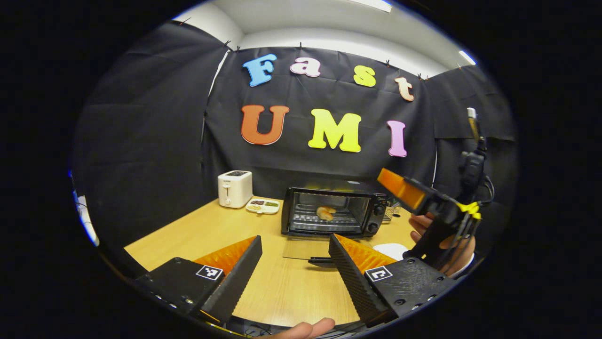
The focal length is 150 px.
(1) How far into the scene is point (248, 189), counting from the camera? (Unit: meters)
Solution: 0.667 meters
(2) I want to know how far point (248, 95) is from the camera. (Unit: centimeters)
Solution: 79.6 centimeters
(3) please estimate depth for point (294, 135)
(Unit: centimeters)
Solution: 83.2 centimeters
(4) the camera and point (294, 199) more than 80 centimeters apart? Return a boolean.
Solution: false
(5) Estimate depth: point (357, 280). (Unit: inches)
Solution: 2.5 inches
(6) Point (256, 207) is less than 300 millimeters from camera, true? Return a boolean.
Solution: false
